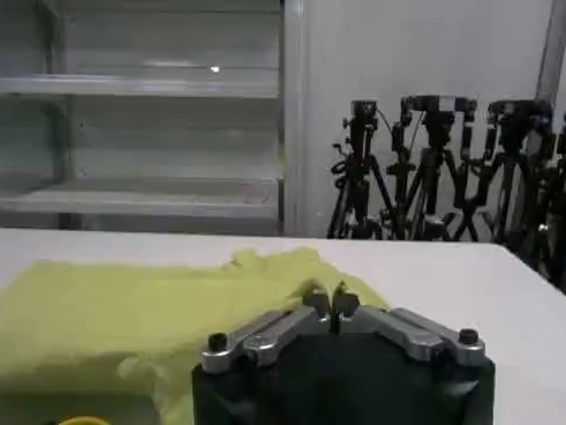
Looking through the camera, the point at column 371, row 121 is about 4 ft away.
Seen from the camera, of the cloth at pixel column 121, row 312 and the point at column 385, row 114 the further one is the point at column 385, row 114.
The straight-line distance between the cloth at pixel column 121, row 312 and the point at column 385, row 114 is 5 ft.
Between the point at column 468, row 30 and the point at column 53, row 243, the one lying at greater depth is the point at column 468, row 30.
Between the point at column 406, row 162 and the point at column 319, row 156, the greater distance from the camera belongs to the point at column 319, row 156.
